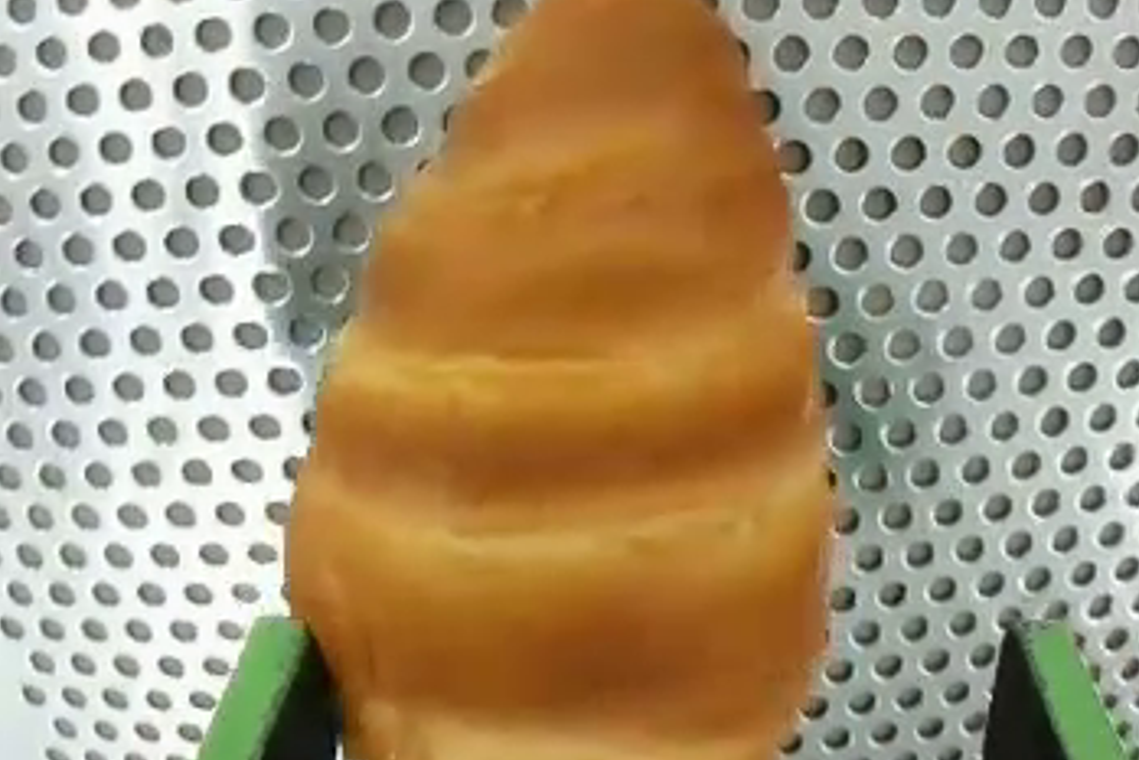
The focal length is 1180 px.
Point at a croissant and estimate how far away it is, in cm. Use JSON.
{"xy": [559, 536], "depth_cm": 12.3}
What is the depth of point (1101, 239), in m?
0.16
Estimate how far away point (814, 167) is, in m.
0.16
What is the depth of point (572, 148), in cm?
12.5
